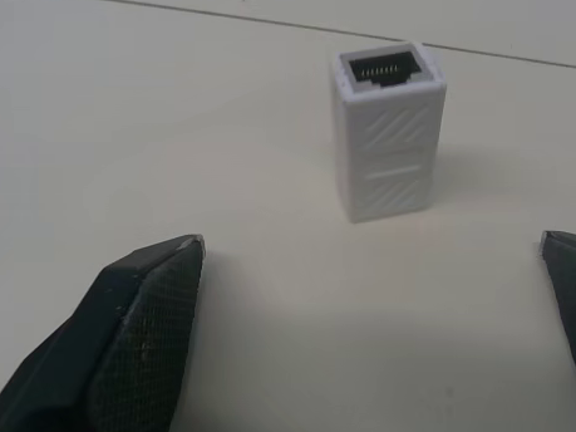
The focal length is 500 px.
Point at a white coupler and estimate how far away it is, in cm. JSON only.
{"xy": [388, 129], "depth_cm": 9.5}
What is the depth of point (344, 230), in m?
0.11
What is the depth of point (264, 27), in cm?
17.0
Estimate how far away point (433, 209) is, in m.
0.12
